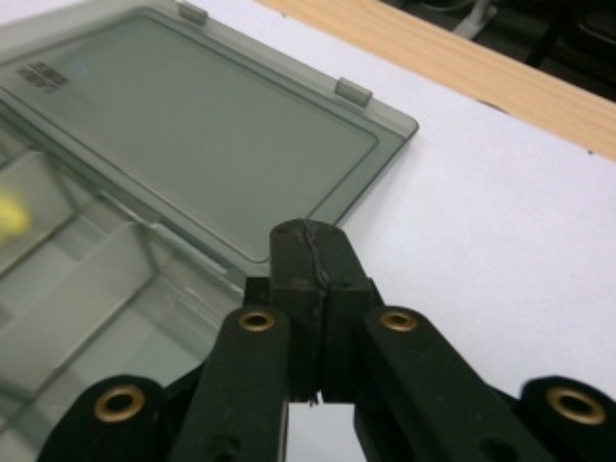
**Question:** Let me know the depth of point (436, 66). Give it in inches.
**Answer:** about 12.1in

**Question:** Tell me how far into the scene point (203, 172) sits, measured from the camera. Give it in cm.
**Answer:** about 19.8cm

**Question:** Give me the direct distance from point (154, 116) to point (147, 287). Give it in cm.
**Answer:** about 9.8cm

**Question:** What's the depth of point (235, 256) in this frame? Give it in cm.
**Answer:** about 17.5cm

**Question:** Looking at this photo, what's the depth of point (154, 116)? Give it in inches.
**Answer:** about 8.4in

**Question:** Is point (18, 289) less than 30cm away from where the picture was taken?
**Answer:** yes

